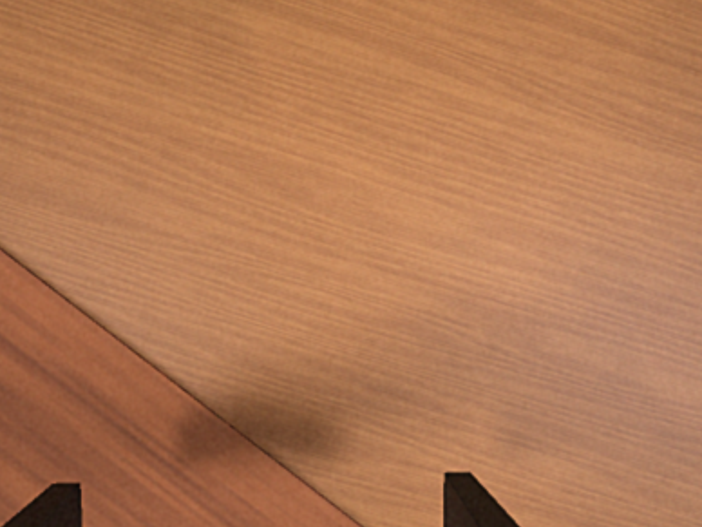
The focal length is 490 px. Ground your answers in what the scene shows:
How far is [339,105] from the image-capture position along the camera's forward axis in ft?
0.556

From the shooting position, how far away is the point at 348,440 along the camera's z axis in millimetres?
169

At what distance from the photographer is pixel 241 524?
16.3cm

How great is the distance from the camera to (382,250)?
0.170m

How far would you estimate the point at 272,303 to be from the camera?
0.548 ft

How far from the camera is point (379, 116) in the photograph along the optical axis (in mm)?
171

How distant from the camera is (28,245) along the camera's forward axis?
0.160 meters

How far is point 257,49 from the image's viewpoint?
0.167 metres
